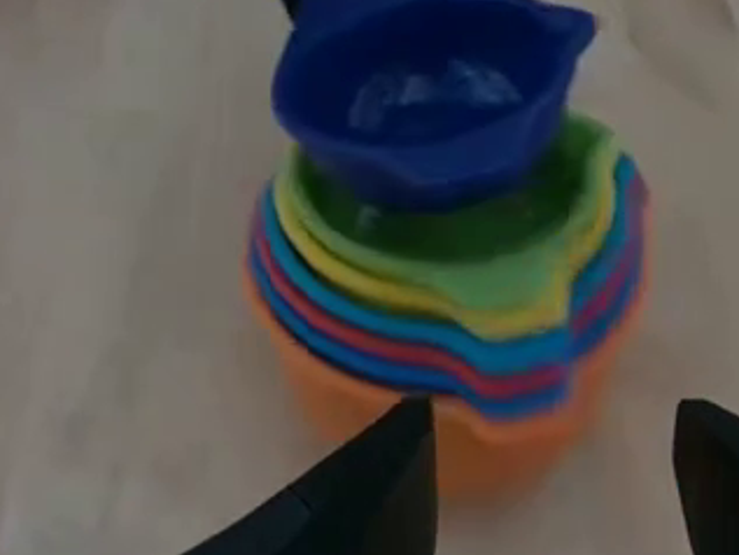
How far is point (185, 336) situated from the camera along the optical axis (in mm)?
216

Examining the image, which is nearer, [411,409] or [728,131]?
[411,409]

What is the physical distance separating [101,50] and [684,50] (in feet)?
0.685

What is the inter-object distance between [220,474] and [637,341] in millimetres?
120

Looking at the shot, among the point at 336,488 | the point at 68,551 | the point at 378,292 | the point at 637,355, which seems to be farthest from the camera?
the point at 637,355

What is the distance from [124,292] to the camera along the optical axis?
224 mm

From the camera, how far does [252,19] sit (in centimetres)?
28.3

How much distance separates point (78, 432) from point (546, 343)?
0.415 ft

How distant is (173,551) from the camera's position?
0.186 meters

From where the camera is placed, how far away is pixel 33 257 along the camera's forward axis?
0.230 metres

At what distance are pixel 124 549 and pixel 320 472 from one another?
0.413 feet

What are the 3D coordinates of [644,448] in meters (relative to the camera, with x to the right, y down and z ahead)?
(0.074, 0.047, 0.195)

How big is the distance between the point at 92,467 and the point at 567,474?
119 mm

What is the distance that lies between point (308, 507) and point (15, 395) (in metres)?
0.161

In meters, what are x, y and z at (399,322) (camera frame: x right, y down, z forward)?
(0.006, 0.009, 0.144)

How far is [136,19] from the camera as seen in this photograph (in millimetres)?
283

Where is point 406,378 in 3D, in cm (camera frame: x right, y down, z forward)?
(0.8, 2.0, 14.8)

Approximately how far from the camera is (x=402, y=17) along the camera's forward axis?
128 mm

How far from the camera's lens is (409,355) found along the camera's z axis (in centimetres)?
14.6

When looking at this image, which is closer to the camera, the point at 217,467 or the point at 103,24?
the point at 217,467

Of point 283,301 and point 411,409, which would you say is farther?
point 283,301

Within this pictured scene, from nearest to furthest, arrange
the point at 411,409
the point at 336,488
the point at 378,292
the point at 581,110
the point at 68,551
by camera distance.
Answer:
the point at 336,488
the point at 411,409
the point at 378,292
the point at 68,551
the point at 581,110

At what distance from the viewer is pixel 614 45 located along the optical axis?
0.913ft
